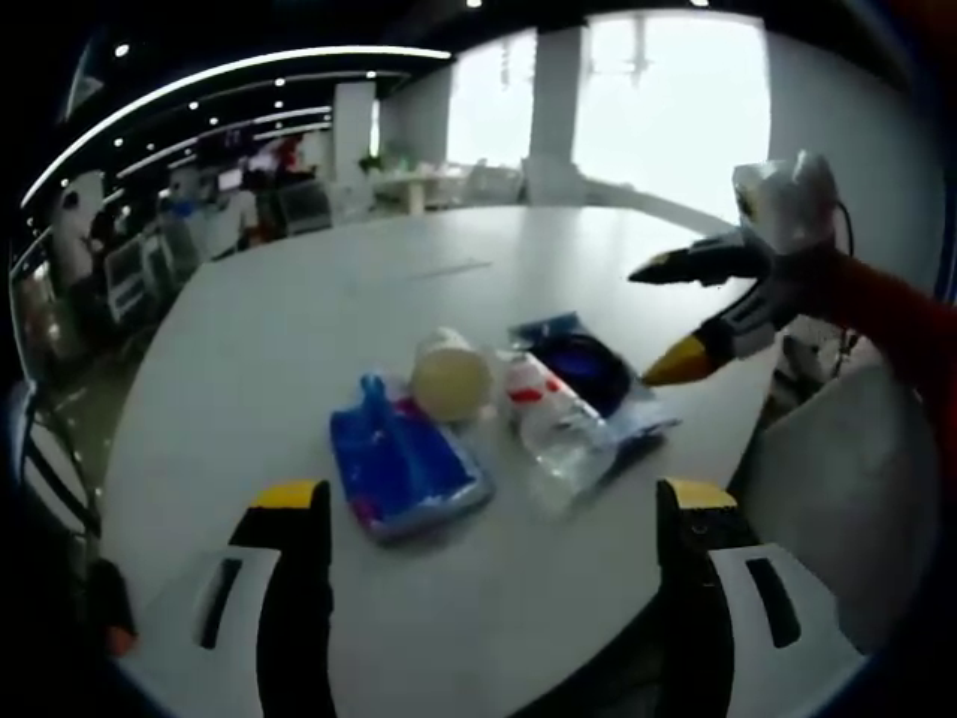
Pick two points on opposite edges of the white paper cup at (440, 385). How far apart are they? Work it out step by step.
Actual size ≈ 7.0 cm
Edge pixels: (420, 406), (476, 350)
Size in pixels = √((476 − 420)² + (406 − 350)²) = 79 px
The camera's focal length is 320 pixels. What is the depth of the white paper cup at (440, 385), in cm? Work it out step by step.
Depth = focal length × actual size ÷ size in pixels = 320 × 7.0 ÷ 79 = 28.4 cm
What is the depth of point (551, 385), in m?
0.259
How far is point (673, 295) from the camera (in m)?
0.606
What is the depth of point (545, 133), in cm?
264.2
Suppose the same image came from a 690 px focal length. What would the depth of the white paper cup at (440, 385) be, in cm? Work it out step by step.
Depth = focal length × actual size ÷ size in pixels = 690 × 7.0 ÷ 79 = 61.1 cm
